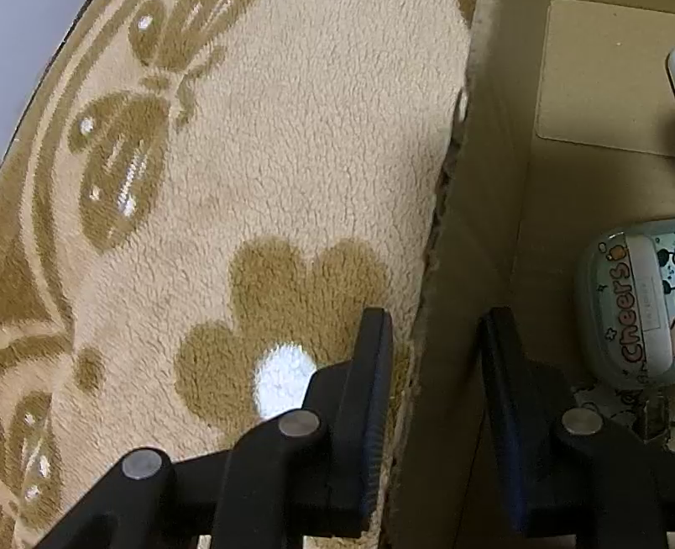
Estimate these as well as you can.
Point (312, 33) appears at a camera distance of 9.1 in.
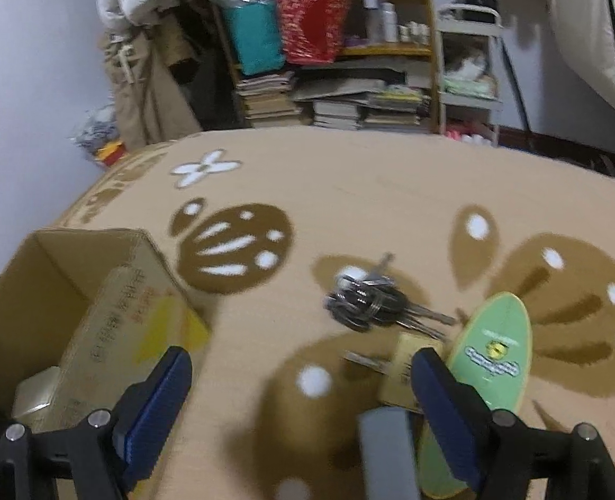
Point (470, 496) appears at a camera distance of 5.0 in.
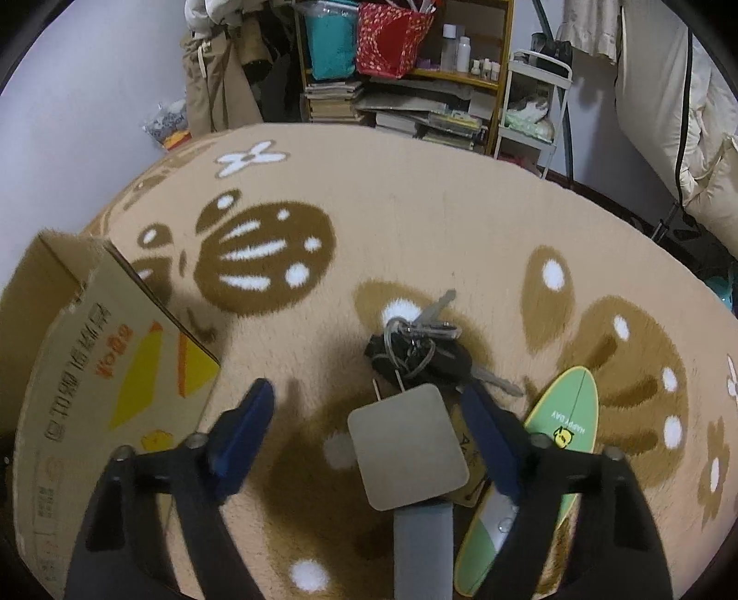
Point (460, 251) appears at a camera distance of 7.9 in.
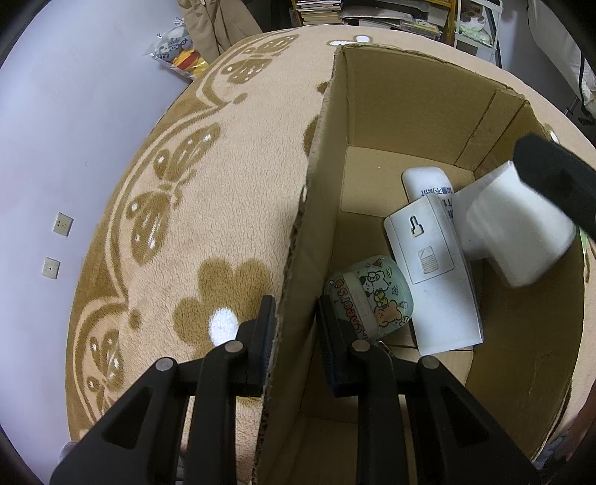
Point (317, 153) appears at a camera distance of 3.2 in.
